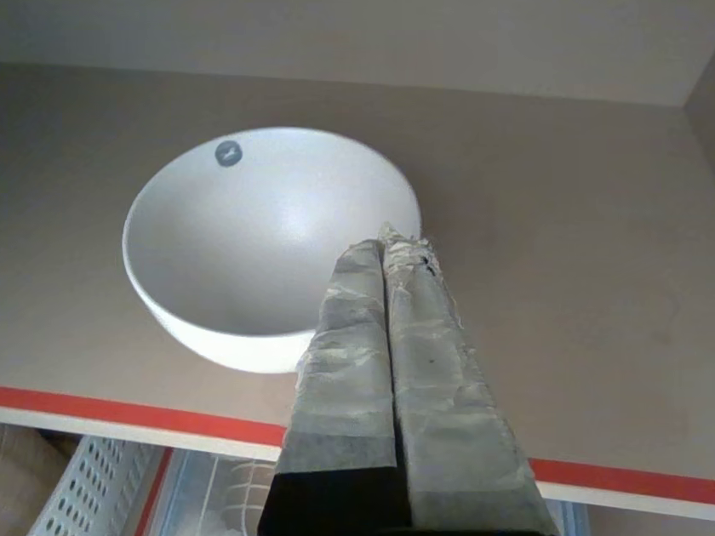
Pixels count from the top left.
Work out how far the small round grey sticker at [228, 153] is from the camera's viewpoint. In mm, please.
261

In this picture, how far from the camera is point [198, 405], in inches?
9.4

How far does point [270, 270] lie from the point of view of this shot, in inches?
10.8

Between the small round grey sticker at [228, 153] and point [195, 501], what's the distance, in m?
0.282

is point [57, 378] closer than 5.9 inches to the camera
no

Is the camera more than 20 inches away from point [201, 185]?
no

